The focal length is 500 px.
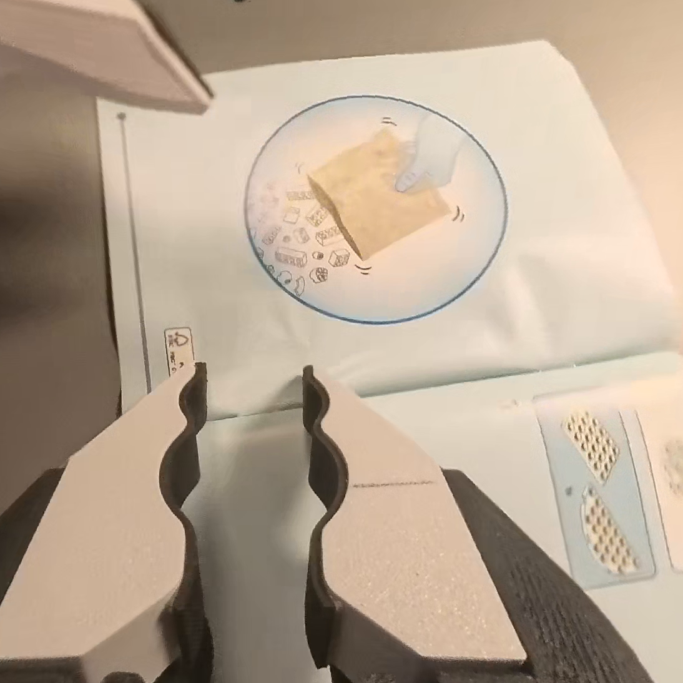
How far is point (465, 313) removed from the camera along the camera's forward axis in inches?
6.93

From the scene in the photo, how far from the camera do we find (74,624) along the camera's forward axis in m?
0.057

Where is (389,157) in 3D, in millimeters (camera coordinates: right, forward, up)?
(14, 194, 62)

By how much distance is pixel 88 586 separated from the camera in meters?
0.063

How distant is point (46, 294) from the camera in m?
0.151

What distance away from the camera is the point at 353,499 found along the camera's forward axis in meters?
0.086

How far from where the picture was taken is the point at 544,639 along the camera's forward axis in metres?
0.066

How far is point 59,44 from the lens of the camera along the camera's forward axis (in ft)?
0.326

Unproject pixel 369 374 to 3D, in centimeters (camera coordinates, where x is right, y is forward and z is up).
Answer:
(0.7, 16.2, -1.2)

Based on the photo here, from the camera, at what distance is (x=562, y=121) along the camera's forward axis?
0.213m

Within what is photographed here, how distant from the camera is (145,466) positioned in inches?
3.44

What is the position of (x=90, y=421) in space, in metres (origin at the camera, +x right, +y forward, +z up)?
(-0.076, 0.138, -0.025)
